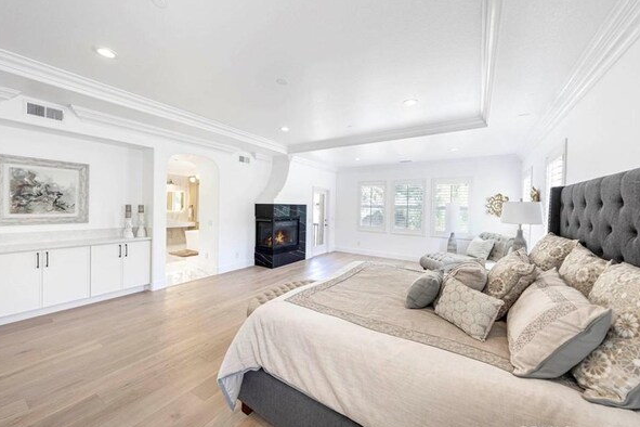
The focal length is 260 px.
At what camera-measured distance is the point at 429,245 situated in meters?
6.64

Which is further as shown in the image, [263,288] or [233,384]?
[263,288]

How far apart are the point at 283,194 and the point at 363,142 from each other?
238 centimetres

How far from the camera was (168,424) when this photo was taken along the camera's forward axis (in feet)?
5.52

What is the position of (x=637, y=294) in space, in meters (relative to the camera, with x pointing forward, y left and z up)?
(1.01, -1.22, -0.31)

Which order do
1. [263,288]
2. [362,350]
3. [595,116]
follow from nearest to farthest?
[362,350], [595,116], [263,288]

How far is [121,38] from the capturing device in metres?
2.03

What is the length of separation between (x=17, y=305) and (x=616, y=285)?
5089 mm

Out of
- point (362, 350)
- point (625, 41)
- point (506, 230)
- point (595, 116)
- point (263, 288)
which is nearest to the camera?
point (362, 350)

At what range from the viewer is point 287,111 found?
351 cm

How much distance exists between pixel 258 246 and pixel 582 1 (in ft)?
18.6

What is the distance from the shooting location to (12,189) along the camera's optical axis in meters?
3.10

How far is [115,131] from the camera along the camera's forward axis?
3613 millimetres

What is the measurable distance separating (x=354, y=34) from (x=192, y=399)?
2978 millimetres

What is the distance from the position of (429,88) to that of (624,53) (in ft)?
4.57

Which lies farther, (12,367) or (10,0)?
(12,367)

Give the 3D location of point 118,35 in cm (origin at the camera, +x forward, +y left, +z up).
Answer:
(199, 159, 140)

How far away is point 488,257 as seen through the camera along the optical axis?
15.4 feet

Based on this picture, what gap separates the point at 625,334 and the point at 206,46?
2.99m

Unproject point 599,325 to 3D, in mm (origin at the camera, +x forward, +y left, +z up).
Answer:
(965, -1027, -411)

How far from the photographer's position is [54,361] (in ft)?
7.48

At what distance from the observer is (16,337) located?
2637 mm
